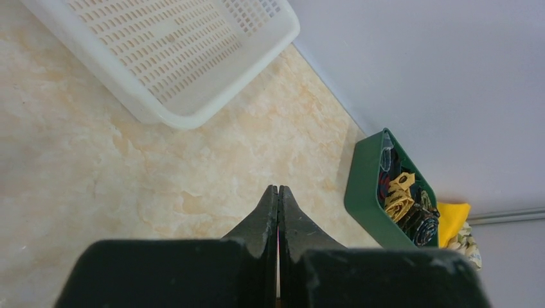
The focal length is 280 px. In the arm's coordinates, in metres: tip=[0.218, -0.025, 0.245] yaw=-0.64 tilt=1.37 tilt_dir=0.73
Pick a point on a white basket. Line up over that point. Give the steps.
White basket: pixel (175, 52)
Spot straight below the gripper: (128, 234)
Gap right in the picture ≈ 0.007 m
Gap up in the picture ≈ 0.261 m
Picture right, in the arm's axes = (cos(yaw), sin(yaw)) = (cos(-0.64), sin(-0.64)) = (0.802, -0.597)
Picture up, in the arm's axes = (-sin(yaw), cos(yaw)) = (0.597, 0.802)
Move = gap right × picture right + gap up × picture up = 0.007 × (0.802, -0.597) + 0.261 × (0.597, 0.802) = (0.161, 0.205) m
Target = tip + move = (0.218, -0.025) + (0.161, 0.205) = (0.379, 0.180) m
Distance to move = √(0.161² + 0.205²) = 0.261 m
Lined up already (within 0.02 m)? 0.261 ≥ 0.02, so no
